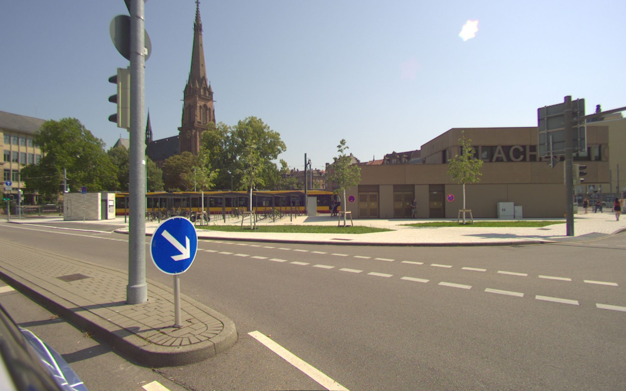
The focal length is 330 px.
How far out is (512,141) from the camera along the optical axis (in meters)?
27.4

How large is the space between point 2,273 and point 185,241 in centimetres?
679

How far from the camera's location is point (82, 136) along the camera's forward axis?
7301cm

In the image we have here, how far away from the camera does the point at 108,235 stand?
17.1 meters

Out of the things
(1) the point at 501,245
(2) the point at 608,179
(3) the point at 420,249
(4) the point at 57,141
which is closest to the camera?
(3) the point at 420,249

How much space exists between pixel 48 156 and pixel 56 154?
382 cm

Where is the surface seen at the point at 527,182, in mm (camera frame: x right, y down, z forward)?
(18345, -997, 27240)

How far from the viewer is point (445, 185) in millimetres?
27592

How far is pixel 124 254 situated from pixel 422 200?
77.5ft

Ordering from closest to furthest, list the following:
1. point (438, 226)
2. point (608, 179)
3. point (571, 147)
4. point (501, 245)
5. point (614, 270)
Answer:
point (614, 270) → point (501, 245) → point (571, 147) → point (438, 226) → point (608, 179)

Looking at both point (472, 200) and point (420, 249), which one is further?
point (472, 200)

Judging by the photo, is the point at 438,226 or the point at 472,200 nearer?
the point at 438,226

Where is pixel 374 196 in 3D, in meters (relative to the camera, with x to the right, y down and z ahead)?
(5.76, 0.19, 28.05)

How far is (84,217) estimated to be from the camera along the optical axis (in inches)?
1316

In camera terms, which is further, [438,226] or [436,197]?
[436,197]

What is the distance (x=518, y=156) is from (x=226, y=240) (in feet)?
84.9

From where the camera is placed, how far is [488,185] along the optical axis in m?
27.4

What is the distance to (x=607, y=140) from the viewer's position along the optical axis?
2704cm

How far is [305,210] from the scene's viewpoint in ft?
123

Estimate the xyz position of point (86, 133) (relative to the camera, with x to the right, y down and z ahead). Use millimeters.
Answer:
(-51211, -13756, 75202)

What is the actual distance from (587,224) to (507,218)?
726 cm

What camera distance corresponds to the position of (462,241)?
11.8 m

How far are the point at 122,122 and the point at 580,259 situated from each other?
10350mm
